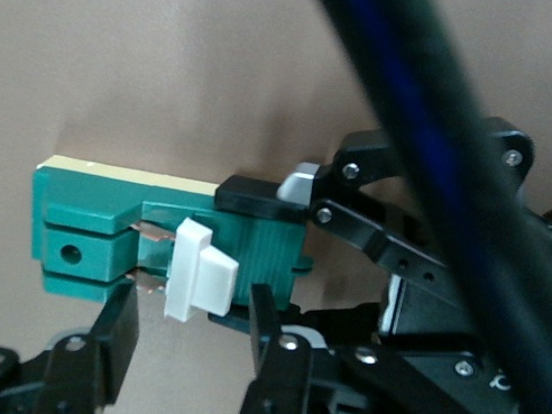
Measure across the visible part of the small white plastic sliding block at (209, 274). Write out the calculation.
True span ≈ 2.5 cm
Endpoints: (171, 267), (235, 279)
Span in the image = √((235 - 171)² + (279 - 267)²) = 65 px
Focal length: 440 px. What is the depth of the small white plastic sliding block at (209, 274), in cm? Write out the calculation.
Depth = focal length × true span / span in the image = 440 × 2.5 / 65 = 16.9 cm
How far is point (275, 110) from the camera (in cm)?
18.6
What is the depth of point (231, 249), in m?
0.177
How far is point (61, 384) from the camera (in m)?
0.095
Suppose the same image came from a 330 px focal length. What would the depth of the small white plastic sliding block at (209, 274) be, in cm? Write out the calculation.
Depth = focal length × true span / span in the image = 330 × 2.5 / 65 = 12.7 cm
